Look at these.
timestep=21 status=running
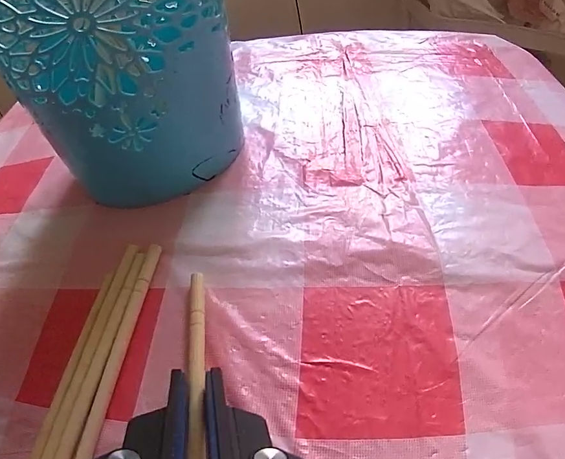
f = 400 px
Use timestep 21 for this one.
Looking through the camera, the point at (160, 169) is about 17.9cm away.
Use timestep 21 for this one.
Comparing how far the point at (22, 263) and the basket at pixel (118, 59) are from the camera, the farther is the point at (22, 263).
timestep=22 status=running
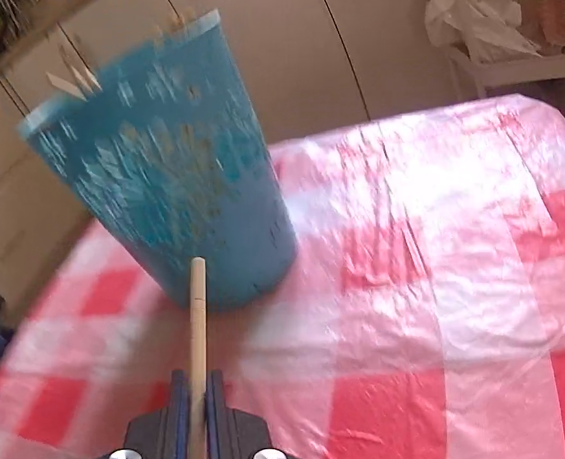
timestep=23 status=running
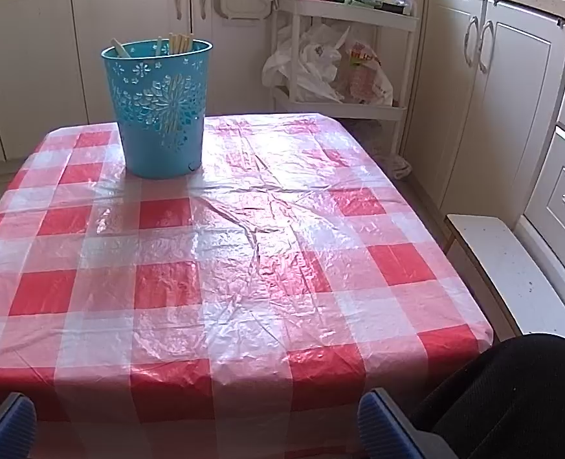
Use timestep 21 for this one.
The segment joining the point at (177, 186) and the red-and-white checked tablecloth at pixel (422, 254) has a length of 11.6cm.
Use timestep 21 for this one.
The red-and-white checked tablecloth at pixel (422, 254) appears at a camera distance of 14.9cm.
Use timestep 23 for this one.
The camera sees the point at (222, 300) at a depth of 31.9cm.
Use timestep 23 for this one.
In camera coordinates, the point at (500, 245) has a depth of 76.7cm.
